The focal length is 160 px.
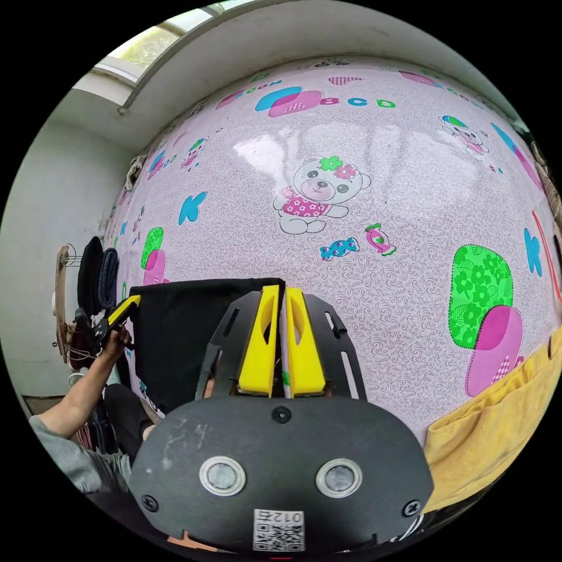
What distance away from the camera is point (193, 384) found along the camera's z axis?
438mm

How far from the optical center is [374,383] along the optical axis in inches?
10.43

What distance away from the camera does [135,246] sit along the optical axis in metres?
0.757

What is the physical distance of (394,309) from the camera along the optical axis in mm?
262

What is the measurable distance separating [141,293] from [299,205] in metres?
0.768

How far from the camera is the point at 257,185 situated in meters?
0.408

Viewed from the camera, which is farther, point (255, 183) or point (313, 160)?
point (255, 183)

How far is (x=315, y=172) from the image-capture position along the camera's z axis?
343 mm

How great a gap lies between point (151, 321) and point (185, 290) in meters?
0.301

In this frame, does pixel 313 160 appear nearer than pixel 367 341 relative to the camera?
No

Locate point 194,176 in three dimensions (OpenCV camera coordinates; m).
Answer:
(-0.375, -0.472, 0.556)

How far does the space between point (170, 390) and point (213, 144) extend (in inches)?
41.33

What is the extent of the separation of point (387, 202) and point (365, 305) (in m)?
0.220

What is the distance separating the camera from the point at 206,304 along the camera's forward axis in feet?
1.391

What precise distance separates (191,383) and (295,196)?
24.59 inches

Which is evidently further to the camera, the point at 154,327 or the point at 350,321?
the point at 154,327

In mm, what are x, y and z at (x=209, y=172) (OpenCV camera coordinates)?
(-276, -439, 511)

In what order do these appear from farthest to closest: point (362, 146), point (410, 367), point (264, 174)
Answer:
1. point (264, 174)
2. point (362, 146)
3. point (410, 367)

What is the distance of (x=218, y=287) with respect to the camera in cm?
40.6

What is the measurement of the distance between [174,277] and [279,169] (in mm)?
498

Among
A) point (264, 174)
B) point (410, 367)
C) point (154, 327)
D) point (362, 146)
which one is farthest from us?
point (154, 327)

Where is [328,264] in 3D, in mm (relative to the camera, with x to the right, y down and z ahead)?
(92, -45, 319)

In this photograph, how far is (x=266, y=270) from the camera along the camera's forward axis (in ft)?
1.218
